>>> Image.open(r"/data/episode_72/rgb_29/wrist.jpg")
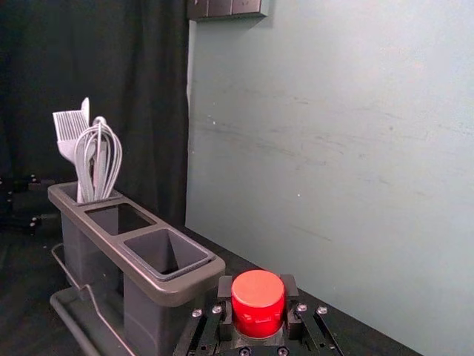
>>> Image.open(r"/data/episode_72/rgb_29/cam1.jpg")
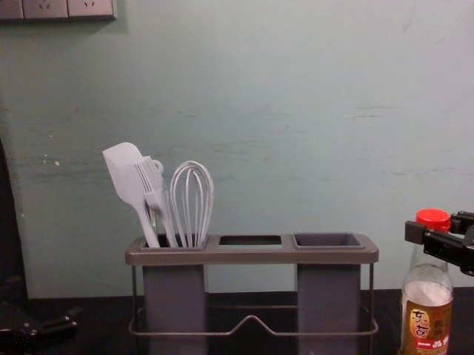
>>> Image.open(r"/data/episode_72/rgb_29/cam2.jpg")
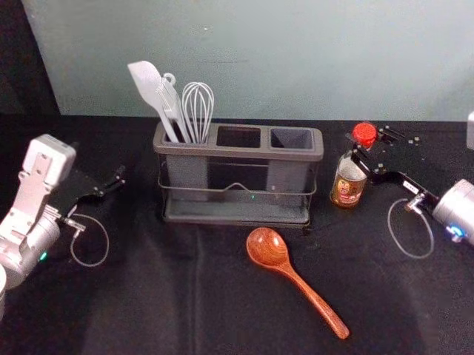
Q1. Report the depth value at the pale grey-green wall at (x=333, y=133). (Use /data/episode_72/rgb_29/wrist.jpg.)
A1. The z-distance from the camera to the pale grey-green wall at (x=333, y=133) is 69.4cm.

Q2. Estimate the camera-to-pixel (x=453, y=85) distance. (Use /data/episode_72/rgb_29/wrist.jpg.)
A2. Pixel (x=453, y=85) appears at a camera distance of 53.9cm.

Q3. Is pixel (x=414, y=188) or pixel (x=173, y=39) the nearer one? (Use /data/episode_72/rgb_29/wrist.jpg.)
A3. In the comparison between pixel (x=414, y=188) and pixel (x=173, y=39), the closer to the camera is pixel (x=414, y=188).

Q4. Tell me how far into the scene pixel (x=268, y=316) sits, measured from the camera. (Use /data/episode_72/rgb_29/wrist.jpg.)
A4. In camera coordinates, pixel (x=268, y=316) has a depth of 12.4cm.

